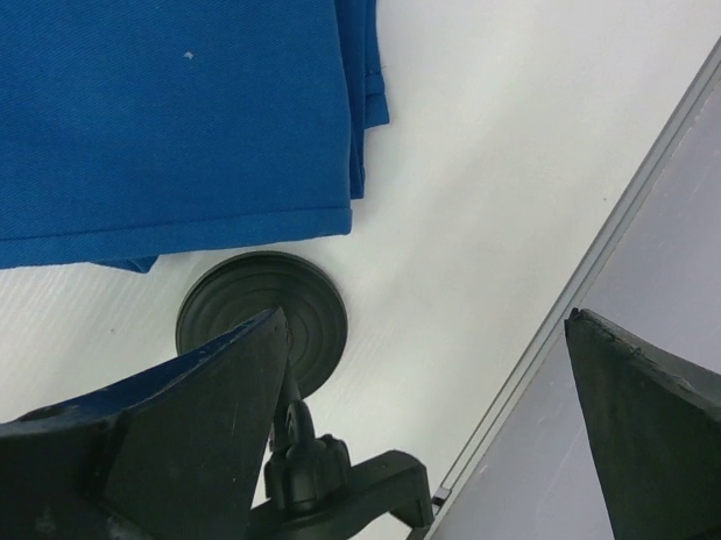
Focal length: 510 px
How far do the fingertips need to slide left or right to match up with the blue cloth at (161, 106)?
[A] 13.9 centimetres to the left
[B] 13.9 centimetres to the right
A
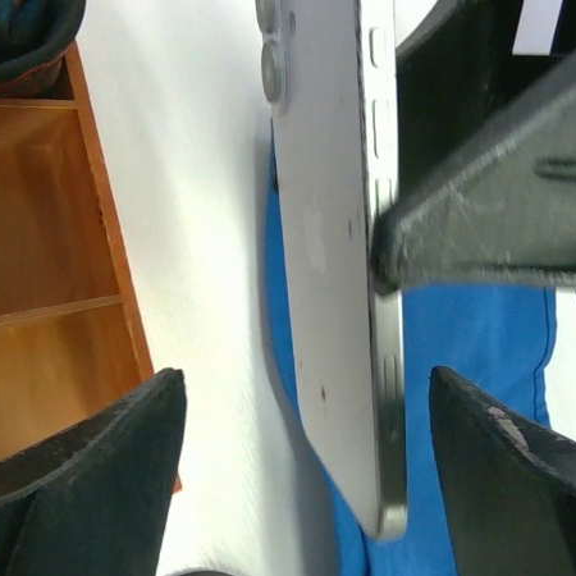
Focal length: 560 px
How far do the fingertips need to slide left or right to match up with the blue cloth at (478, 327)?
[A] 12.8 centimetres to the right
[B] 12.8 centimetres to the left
A
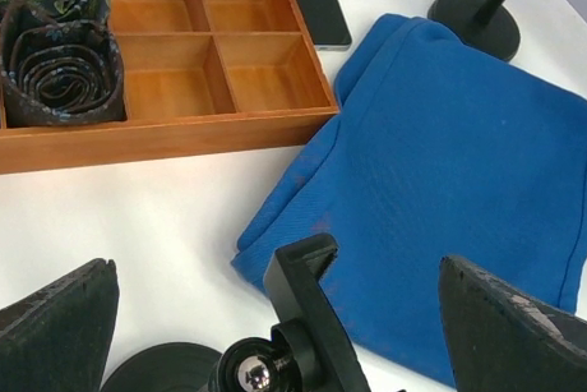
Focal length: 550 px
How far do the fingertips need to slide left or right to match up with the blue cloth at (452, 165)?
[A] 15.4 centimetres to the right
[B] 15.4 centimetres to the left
A
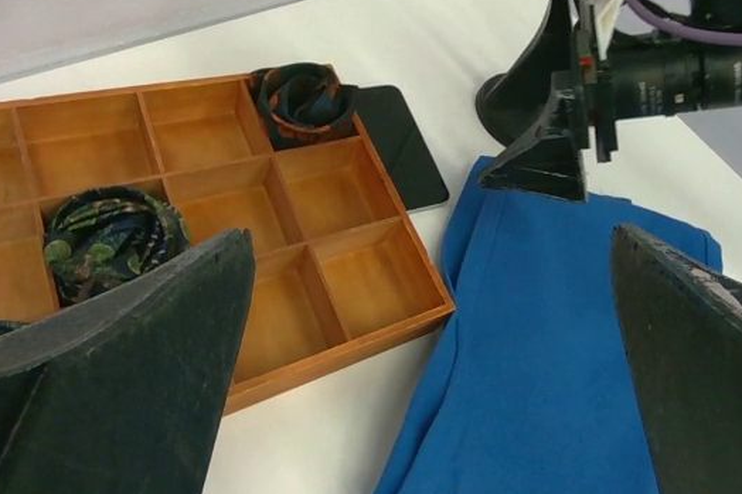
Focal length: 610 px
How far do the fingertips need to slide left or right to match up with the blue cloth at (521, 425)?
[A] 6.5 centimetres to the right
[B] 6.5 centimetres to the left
A
